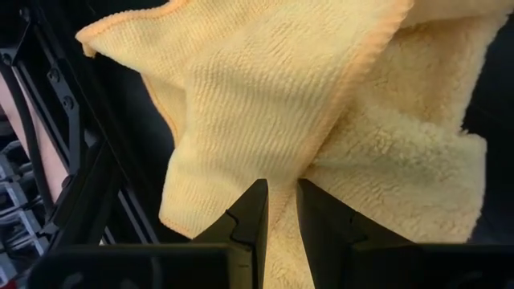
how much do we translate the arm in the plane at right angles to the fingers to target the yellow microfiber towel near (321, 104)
The offset is 0.010 m to the right and 0.040 m up.
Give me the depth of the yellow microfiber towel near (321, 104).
Estimated at 0.081 m.
